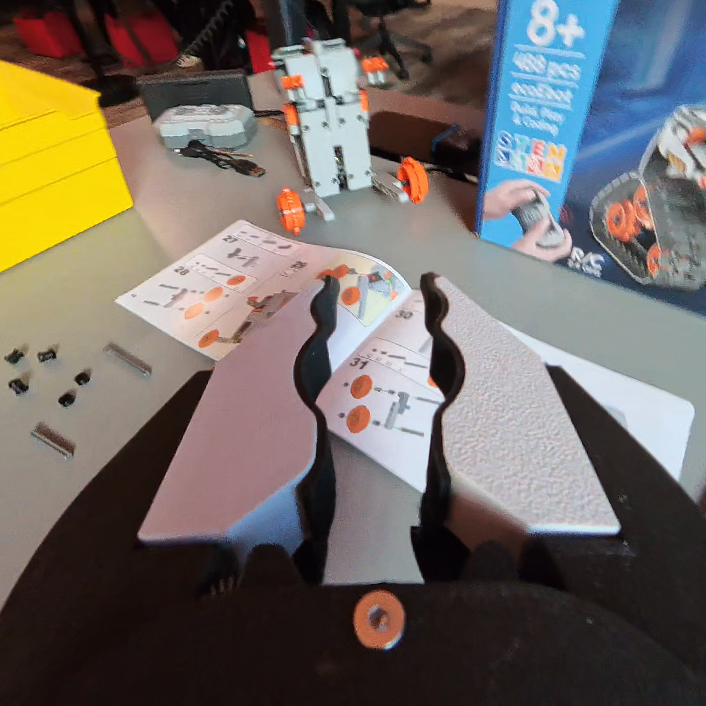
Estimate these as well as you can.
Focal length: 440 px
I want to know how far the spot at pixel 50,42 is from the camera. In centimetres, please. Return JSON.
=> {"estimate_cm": 341.3}
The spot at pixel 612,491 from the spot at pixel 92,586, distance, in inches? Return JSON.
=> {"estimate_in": 3.0}
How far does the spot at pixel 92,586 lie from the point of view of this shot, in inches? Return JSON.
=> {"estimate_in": 2.5}
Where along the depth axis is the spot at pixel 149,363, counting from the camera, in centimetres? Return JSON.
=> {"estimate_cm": 29.6}
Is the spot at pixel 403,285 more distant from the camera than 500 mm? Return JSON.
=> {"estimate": false}
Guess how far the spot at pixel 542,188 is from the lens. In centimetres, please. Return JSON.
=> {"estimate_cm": 28.1}
